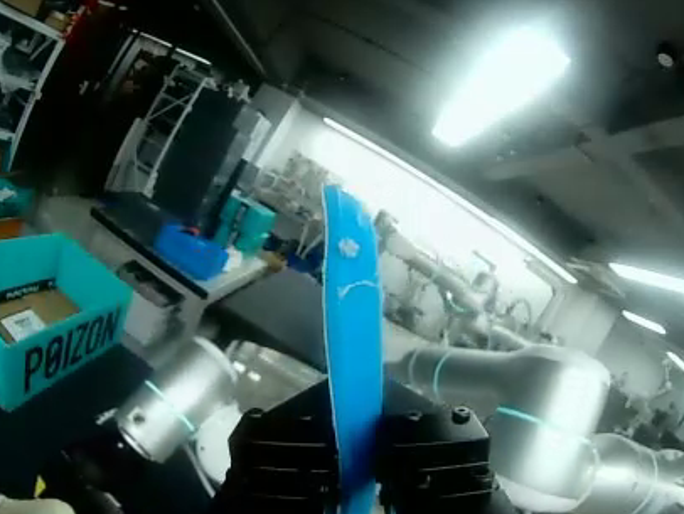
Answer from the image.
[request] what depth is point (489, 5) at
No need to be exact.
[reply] About 203 centimeters.
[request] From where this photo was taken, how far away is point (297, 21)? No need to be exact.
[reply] Roughly 411 centimeters.
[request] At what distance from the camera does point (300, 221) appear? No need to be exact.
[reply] It's about 605 centimeters away.
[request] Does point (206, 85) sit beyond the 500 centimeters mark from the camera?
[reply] No
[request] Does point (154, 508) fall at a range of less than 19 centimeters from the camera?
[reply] No
